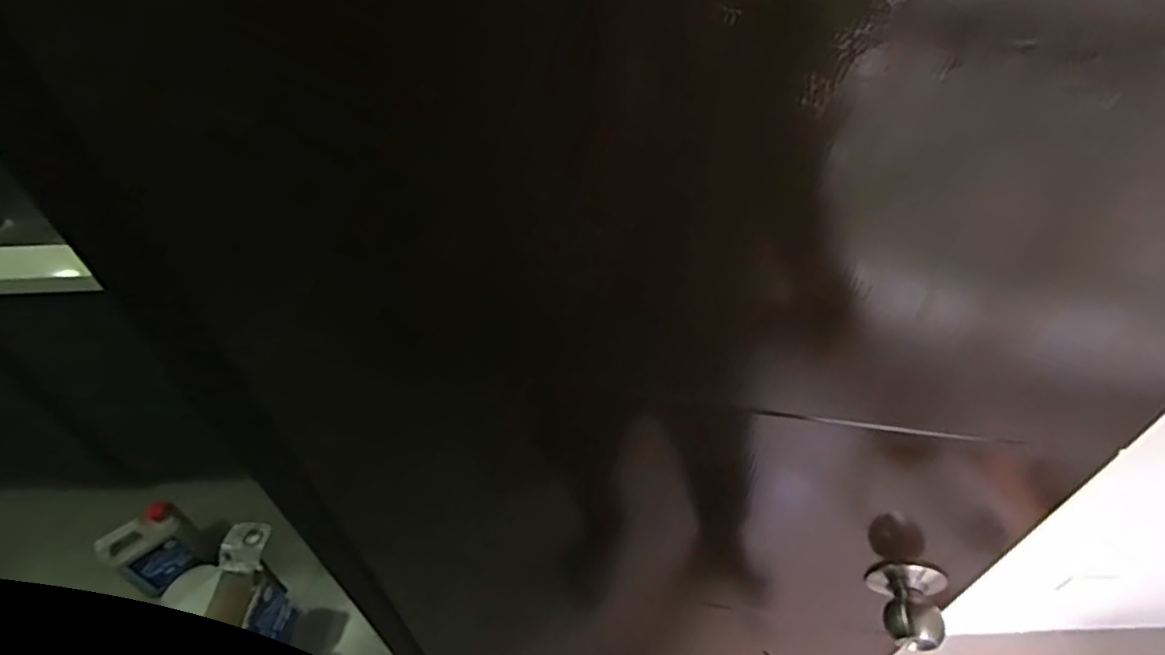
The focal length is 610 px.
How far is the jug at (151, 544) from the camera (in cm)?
150.9
